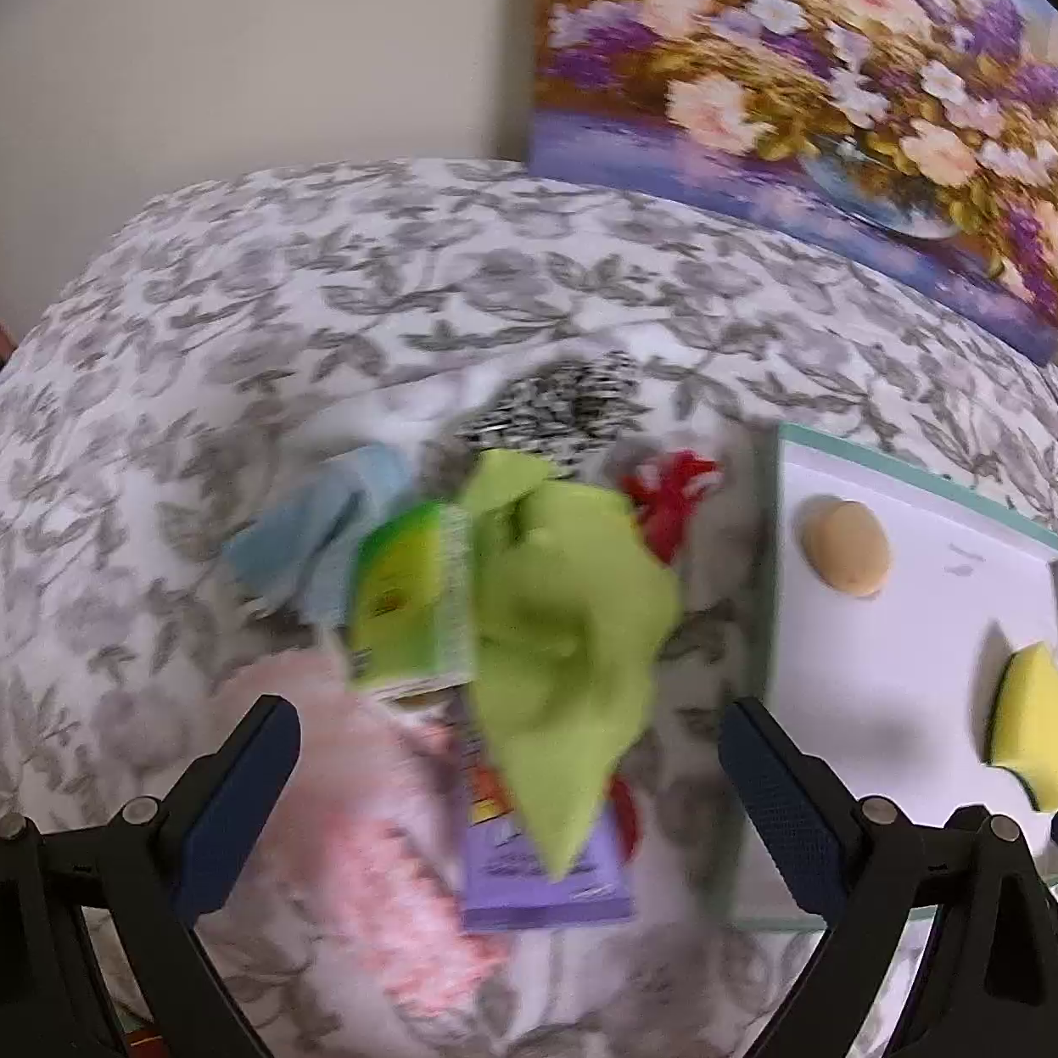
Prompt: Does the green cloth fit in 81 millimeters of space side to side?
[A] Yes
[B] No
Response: A

